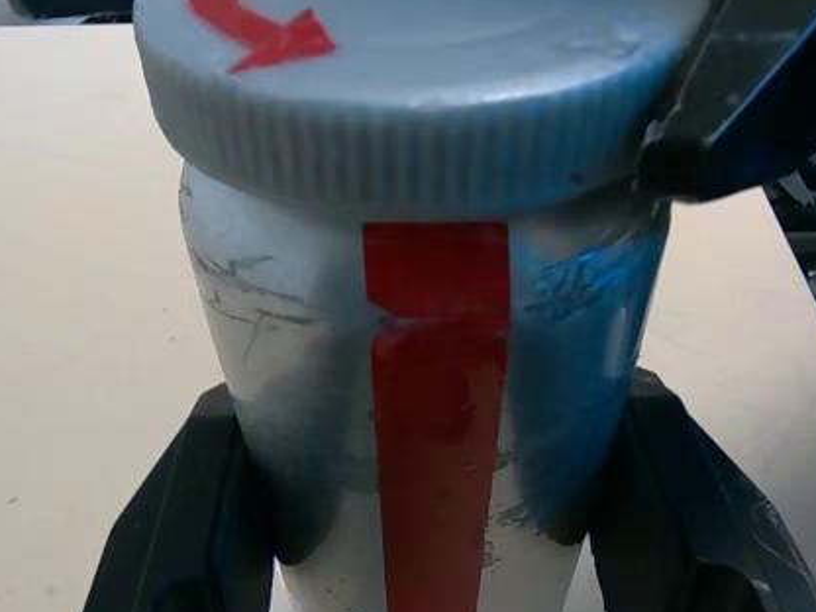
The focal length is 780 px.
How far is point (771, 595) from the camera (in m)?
0.07
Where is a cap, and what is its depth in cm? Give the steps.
Pixel: (391, 51)
Edge pixels: (140, 52), (681, 52)
Apparent span = 681 - 140 = 541 px
Actual span ≈ 4.4 cm
Depth = focal length · actual span / apparent span = 780 · 4.4 / 541 = 6.3 cm
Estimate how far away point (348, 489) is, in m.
0.09
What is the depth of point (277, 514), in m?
0.10
